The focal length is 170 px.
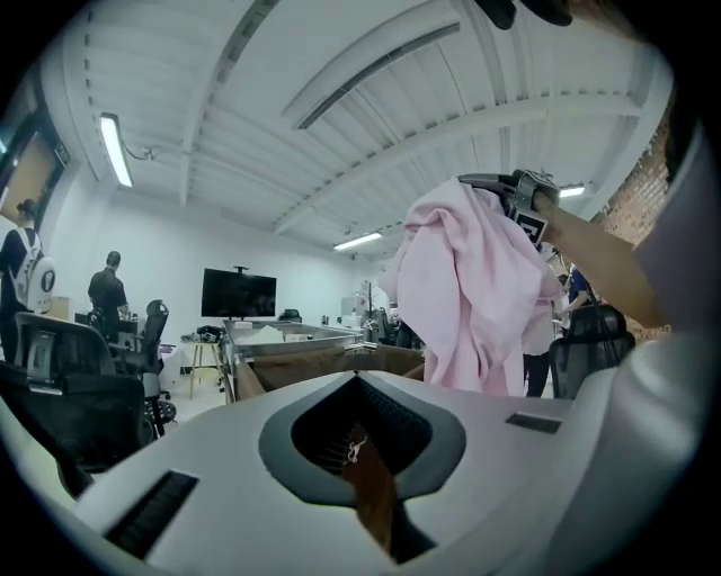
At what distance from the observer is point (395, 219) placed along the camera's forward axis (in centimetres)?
322.4

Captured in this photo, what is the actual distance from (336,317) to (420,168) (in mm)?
3791

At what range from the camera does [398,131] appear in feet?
4.454

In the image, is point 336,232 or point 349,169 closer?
point 349,169

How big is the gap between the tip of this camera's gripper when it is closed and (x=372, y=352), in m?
0.485

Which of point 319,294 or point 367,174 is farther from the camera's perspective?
point 319,294

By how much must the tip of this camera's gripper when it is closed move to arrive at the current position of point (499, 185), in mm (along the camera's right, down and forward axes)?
(224, -215, 95)

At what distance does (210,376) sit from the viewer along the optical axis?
188.2cm

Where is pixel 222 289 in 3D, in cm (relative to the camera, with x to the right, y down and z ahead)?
(-199.5, 8.5, 214.7)

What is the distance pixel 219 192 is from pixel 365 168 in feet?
7.625

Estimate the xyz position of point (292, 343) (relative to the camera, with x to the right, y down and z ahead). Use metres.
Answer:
(-0.174, 0.161, 0.428)

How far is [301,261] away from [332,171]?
2279mm

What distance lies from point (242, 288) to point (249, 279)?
18.8cm

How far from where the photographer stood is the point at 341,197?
2.516 m

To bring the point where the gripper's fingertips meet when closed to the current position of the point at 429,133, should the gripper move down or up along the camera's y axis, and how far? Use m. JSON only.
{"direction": "up", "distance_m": 1.534}

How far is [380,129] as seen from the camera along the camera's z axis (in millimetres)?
1359

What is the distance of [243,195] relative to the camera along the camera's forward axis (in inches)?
89.06

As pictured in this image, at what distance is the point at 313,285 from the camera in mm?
4026

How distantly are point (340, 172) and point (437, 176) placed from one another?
1.307 meters

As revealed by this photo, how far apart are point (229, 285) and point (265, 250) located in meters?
1.153

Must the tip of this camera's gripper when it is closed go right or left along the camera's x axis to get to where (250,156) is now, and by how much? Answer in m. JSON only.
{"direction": "left", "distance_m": 1.288}

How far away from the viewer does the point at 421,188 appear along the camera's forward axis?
2257mm

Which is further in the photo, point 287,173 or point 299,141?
point 287,173

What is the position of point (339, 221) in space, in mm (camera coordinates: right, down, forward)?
(-345, -1259, 3267)

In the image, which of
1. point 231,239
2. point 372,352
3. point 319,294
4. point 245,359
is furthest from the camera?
point 319,294

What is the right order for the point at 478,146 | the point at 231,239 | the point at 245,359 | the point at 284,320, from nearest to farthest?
the point at 245,359 < the point at 478,146 < the point at 231,239 < the point at 284,320

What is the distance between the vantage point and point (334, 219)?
320.5 centimetres
